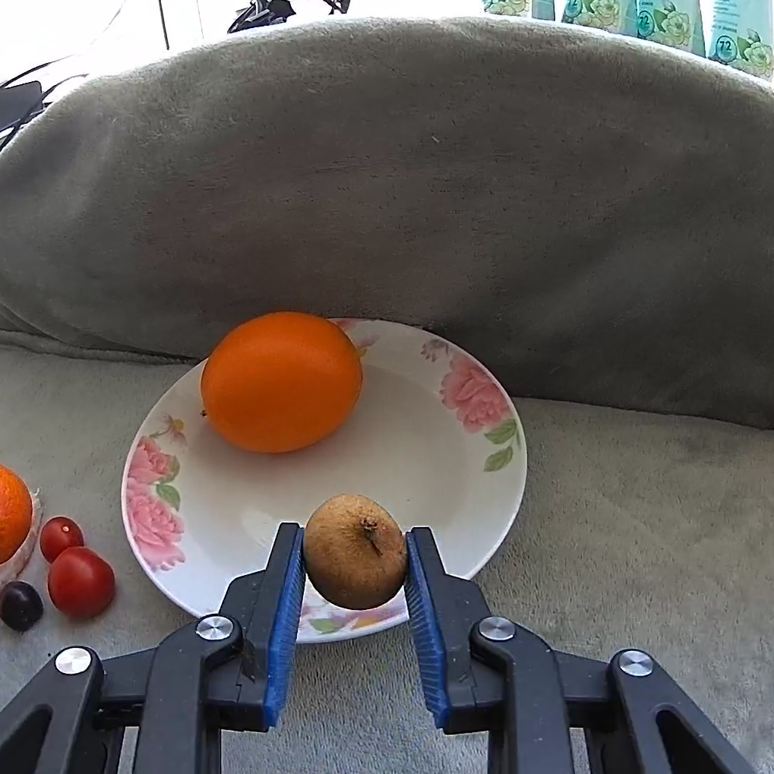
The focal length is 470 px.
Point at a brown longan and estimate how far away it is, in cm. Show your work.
Position in the image: (355, 551)
Endpoints: (355, 494), (355, 610)
Apparent span = 610 - 494 = 116 px
Actual span ≈ 2.9 cm
Distance = focal length · actual span / apparent span = 470 · 2.9 / 116 = 11.8 cm
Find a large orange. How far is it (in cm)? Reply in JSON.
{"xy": [282, 380], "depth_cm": 19.8}
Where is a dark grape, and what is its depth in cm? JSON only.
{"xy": [20, 604], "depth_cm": 17.0}
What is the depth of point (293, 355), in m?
0.20
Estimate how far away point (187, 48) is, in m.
0.16
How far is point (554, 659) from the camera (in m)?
0.07
